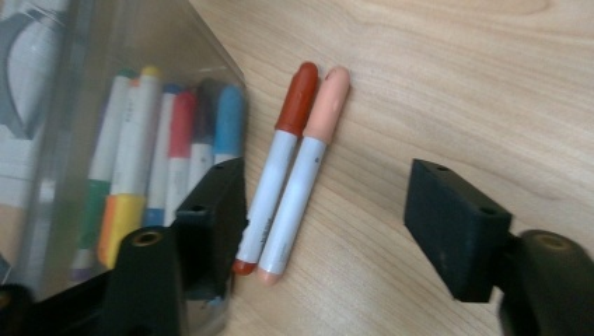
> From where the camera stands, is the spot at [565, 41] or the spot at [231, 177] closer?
the spot at [231, 177]
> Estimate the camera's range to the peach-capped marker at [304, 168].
around 17.7 centimetres
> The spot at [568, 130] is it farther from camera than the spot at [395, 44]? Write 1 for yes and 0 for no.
0
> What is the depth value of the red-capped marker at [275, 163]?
around 18.5 centimetres
